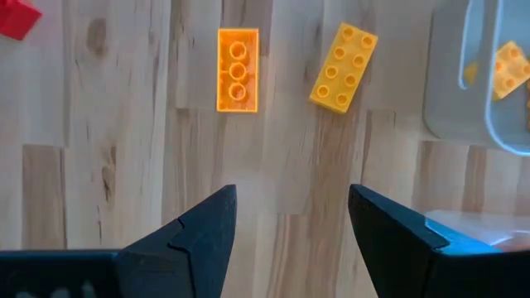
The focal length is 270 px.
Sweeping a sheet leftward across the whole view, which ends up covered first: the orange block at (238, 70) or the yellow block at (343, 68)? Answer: the yellow block
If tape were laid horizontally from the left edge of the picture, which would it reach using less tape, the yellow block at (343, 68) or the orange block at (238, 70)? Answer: the orange block
